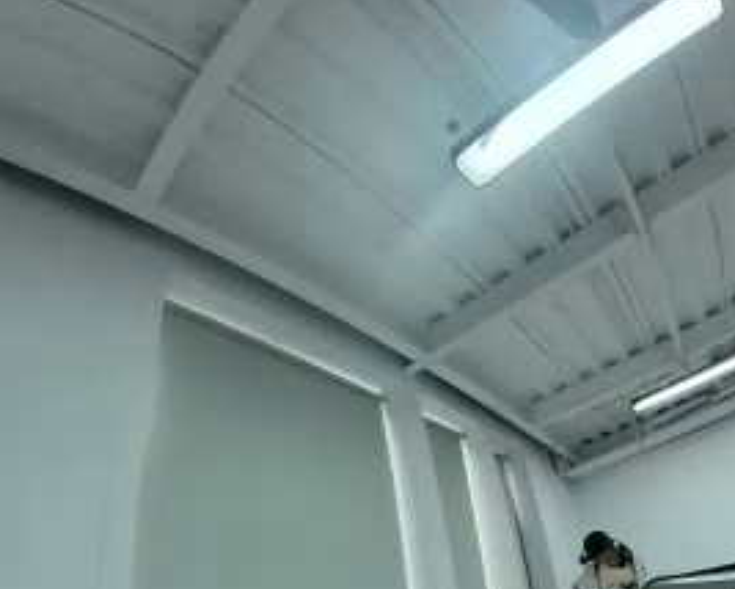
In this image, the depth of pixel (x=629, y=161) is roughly 2.1 m.
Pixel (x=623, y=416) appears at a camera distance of 4.3 m.
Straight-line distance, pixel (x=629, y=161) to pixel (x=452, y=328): 1.4 m.
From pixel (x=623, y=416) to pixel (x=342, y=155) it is 4.2 m.
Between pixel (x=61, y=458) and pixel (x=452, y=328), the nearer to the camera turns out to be pixel (x=61, y=458).
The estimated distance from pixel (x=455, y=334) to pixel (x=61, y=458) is 2.2 m.
